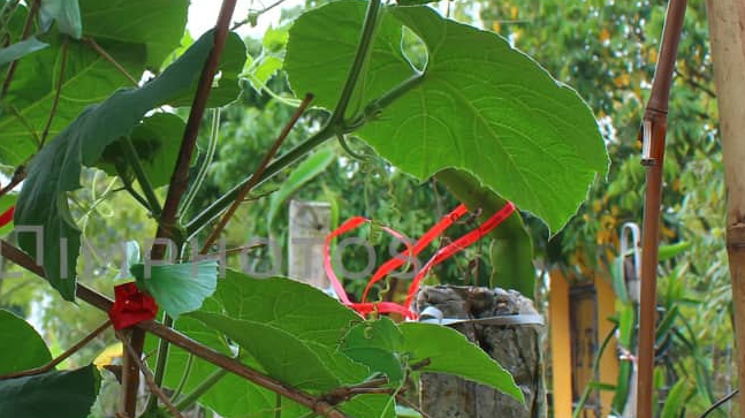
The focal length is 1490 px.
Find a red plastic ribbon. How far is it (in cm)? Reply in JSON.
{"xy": [409, 258], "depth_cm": 110.0}
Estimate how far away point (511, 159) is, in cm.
101.5
